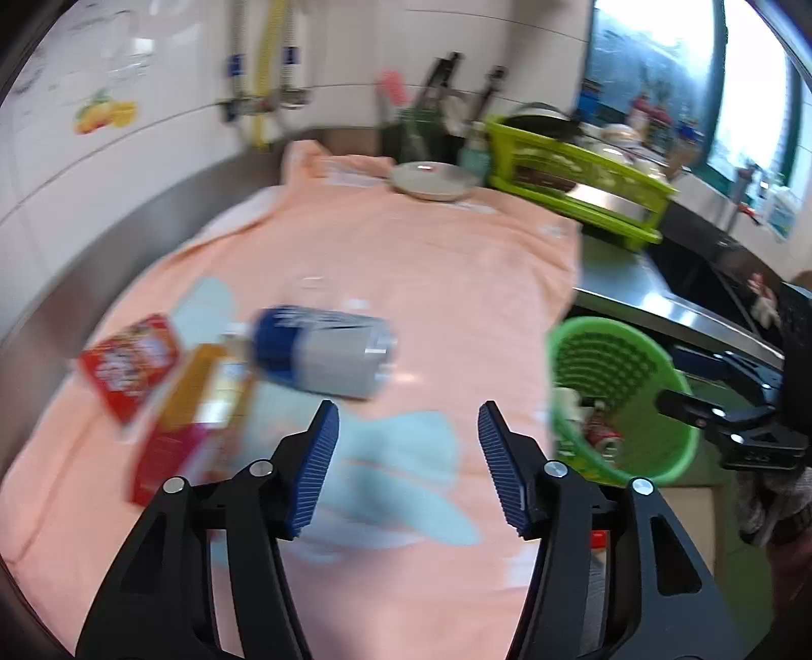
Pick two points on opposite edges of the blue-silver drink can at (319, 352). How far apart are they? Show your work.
Actual span ≈ 6.8 cm
Opposite edges: (313, 394), (326, 309)
Span in pixels = √((326 − 313)² + (394 − 309)²) = 86 px
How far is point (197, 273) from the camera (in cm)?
34.9
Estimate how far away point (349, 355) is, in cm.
21.8
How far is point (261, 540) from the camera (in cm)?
4.8
